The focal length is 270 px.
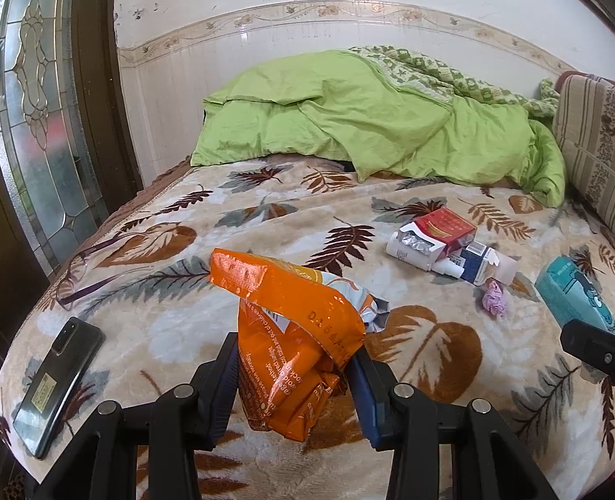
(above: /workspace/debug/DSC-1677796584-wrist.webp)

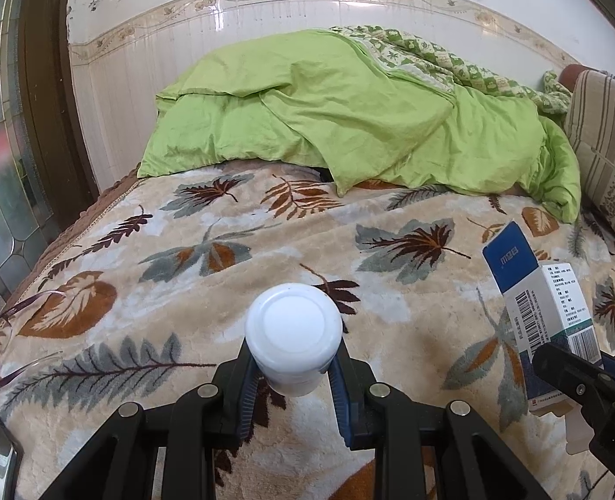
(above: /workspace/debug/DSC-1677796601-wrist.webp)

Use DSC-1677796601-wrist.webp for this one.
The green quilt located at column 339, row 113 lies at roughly 408 millimetres from the camera.
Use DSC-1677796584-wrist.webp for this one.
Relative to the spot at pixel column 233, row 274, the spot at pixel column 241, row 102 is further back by 537 millimetres.
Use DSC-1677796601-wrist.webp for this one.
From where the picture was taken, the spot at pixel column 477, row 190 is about 460 millimetres away.
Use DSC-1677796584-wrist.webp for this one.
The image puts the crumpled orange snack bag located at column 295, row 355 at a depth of 83 millimetres.
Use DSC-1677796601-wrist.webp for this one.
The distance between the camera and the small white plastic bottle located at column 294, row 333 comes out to 74 millimetres.
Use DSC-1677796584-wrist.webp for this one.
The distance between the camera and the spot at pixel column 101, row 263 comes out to 325 millimetres.
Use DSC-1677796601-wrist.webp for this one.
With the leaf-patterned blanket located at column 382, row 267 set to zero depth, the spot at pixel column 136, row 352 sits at -97 millimetres.
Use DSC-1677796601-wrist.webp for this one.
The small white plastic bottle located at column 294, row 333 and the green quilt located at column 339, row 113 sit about 422 millimetres from each other.
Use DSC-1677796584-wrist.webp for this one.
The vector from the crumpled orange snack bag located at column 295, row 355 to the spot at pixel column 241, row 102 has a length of 727 millimetres.
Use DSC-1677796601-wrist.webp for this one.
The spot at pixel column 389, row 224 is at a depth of 350 millimetres.
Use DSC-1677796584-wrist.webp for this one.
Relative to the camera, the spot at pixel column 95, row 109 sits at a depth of 631 millimetres.
